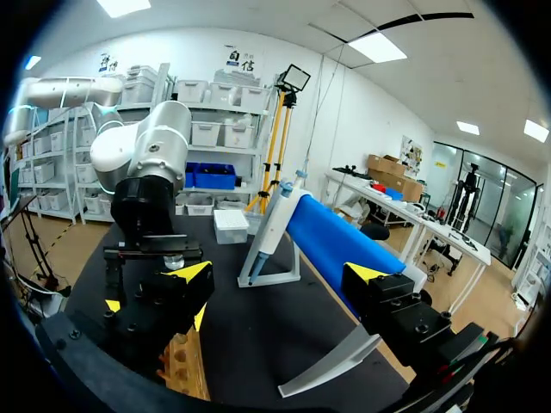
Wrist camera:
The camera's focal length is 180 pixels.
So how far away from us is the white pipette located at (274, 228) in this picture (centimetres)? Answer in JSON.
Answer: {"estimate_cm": 28.1}
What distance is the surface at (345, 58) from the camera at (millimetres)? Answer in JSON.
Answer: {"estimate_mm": 2004}
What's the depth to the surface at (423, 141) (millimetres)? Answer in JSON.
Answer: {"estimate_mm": 3592}
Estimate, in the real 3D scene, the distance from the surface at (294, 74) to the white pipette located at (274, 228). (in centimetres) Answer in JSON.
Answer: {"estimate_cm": 161.2}
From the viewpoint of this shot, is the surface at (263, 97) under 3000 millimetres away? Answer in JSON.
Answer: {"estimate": true}
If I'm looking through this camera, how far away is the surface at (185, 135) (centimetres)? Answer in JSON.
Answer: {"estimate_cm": 27.1}
